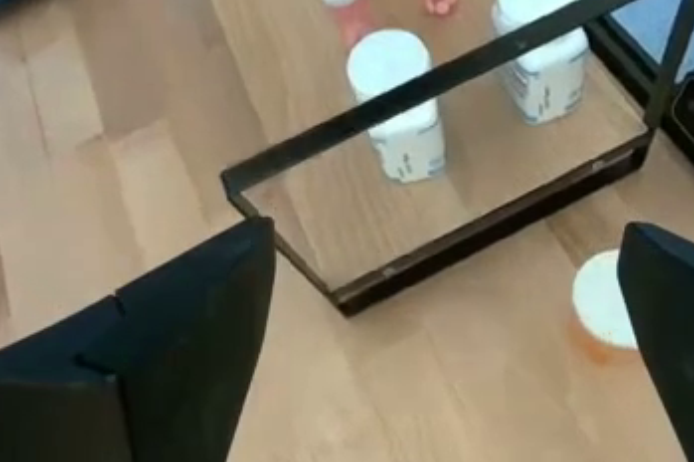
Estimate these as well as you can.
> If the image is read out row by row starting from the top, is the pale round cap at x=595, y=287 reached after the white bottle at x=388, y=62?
yes
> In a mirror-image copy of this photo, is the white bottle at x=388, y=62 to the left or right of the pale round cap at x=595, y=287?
right
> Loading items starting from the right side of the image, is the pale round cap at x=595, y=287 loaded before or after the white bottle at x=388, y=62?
before
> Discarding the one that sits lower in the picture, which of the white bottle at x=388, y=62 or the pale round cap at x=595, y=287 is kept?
the white bottle
